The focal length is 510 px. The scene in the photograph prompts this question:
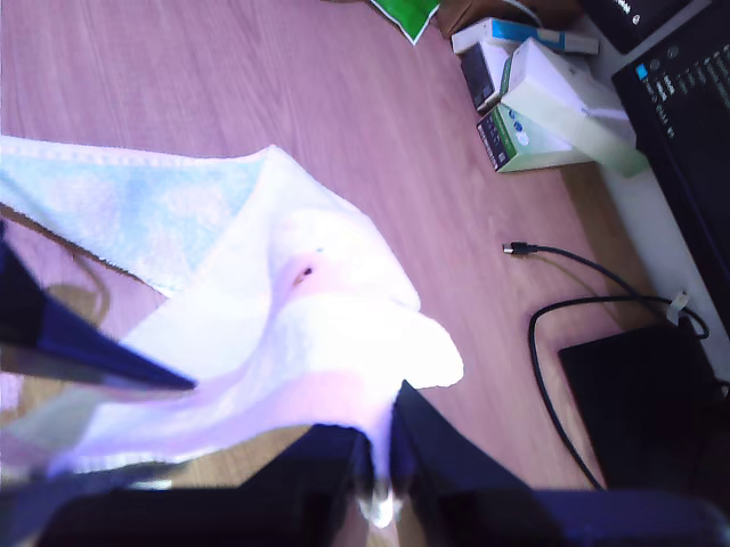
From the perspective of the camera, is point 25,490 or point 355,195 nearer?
point 25,490

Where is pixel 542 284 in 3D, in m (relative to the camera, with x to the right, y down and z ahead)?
(0.141, 0.007, 0.430)

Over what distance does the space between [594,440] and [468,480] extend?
13.99 inches

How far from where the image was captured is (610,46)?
0.495 m

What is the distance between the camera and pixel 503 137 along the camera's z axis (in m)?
0.437

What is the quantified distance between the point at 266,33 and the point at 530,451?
14.31 inches

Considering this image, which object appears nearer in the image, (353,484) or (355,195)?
(353,484)

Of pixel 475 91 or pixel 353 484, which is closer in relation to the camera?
pixel 353 484

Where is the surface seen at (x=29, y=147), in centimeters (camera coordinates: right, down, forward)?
(-18.2, -6.8, 27.4)

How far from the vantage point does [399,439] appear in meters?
0.100

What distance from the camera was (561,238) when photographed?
46.3cm

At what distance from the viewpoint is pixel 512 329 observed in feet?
1.307

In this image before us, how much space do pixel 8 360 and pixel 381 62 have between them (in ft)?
1.225

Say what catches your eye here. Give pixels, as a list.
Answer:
- black cable (589, 300)
- tea towel (286, 331)

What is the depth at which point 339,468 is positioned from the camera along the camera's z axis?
0.274 feet

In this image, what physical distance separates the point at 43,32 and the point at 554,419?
425mm

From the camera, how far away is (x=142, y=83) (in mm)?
331

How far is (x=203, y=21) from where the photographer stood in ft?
1.214
